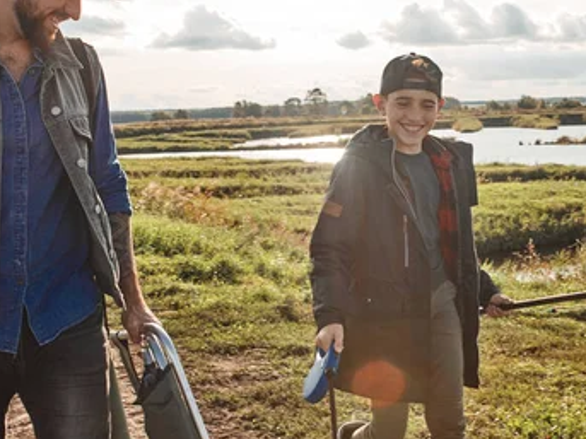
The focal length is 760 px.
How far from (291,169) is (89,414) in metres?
43.6

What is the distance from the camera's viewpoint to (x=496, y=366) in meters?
8.56

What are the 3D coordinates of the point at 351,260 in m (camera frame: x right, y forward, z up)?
(0.29, 3.75, -0.20)

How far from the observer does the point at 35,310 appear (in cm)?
275

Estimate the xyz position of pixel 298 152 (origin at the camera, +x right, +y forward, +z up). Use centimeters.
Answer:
(53, 7016, 612)

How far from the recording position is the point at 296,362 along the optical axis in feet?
26.4

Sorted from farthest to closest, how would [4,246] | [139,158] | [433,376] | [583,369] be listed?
[139,158]
[583,369]
[433,376]
[4,246]

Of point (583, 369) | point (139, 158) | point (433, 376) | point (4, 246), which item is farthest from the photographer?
point (139, 158)

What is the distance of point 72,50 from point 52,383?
4.17ft

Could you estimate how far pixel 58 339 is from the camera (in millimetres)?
2817

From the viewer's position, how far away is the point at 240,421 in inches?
258

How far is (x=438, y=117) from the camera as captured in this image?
12.6ft

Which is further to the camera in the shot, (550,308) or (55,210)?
(550,308)

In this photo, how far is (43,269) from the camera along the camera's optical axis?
2.79m

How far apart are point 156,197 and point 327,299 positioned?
21.1 meters

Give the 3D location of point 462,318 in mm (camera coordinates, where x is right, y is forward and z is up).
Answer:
(867, 3826, -509)

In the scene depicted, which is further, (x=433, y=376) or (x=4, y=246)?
(x=433, y=376)

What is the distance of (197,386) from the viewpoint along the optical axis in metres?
7.44

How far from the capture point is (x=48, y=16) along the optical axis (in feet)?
8.84

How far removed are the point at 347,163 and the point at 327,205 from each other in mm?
239

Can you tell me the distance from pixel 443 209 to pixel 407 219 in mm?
234

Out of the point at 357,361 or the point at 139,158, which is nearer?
the point at 357,361

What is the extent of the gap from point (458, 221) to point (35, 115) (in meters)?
2.05
